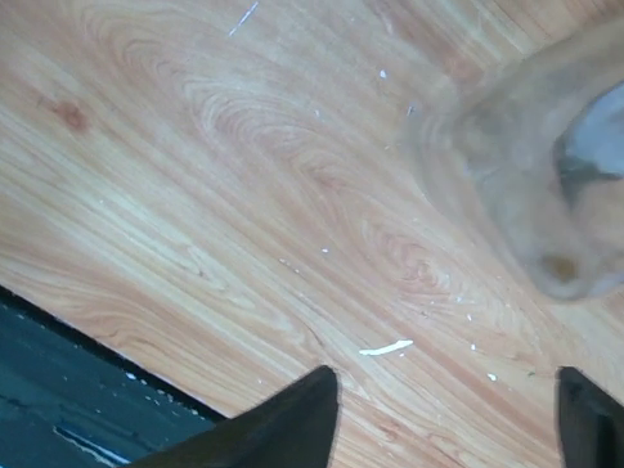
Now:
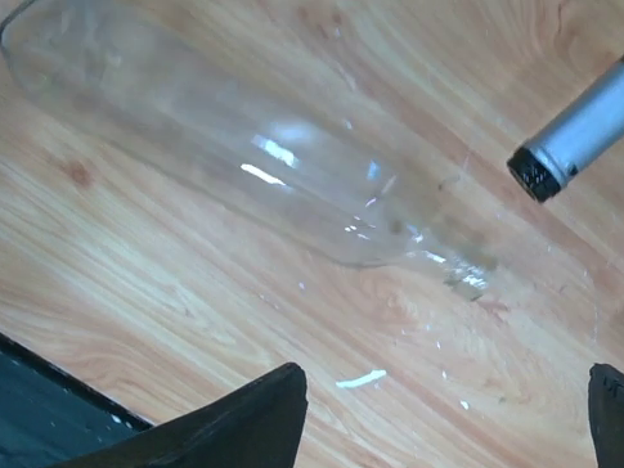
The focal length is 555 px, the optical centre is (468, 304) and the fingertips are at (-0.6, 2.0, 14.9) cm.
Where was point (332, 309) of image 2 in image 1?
[357, 276]
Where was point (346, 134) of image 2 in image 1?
[380, 84]
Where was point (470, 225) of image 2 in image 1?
[521, 203]
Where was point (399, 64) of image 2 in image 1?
[445, 3]
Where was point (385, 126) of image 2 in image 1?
[425, 77]
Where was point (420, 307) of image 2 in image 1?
[452, 279]
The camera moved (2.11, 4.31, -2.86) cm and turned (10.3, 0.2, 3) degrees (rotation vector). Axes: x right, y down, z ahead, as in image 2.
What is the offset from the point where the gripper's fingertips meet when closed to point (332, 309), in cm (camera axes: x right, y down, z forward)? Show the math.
Same point in image 1: (357, 276)
Lens distortion: small
Without the rotation = (357, 276) rotated by (-10.3, -0.2, -3) degrees = (355, 382)
Disparity in y = 382 - 309 = 73 px
Pixels from centre = 382 - 304 = 78 px
Depth = (focal length · move down - pixels from centre · move ahead) / disparity = (555 · 4.31 - 78 · (-2.86)) / 73 = (2392.05 - (-223.08)) / 73 = 2615.13 / 73 = 35.8 cm
Right of the camera = (x - centre x) · depth / focal length = (332 - 468) · 35.8 / 555 = -8.8 cm
Down from the camera = (y - centre y) · depth / focal length = (309 - 304) · 35.8 / 555 = 0.3 cm
From the fingertips = (right, down, depth) - fingertips = (-8.8, 0.3, 35.8) - (-0.6, 2.0, 14.9) = (-8.2, -1.7, 20.9) cm
Between the fingers? no
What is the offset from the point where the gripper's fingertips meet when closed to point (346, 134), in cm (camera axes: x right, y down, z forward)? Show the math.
Same point in image 1: (380, 84)
Lens distortion: small
Without the rotation = (380, 84) rotated by (-10.3, -0.2, -3) degrees = (374, 197)
Disparity in y = 197 - 134 = 63 px
Pixels from centre = 197 - 304 = -107 px
Depth = (focal length · move down - pixels from centre · move ahead) / disparity = (555 · 4.31 - (-107) · (-2.86)) / 63 = (2392.05 - 306.02) / 63 = 2086.03 / 63 = 33.1 cm
Right of the camera = (x - centre x) · depth / focal length = (346 - 468) · 33.1 / 555 = -7.3 cm
Down from the camera = (y - centre y) · depth / focal length = (134 - 304) · 33.1 / 555 = -10.1 cm
From the fingertips = (right, down, depth) - fingertips = (-7.3, -10.1, 33.1) - (-0.6, 2.0, 14.9) = (-6.7, -12.1, 18.2) cm
Between the fingers? no
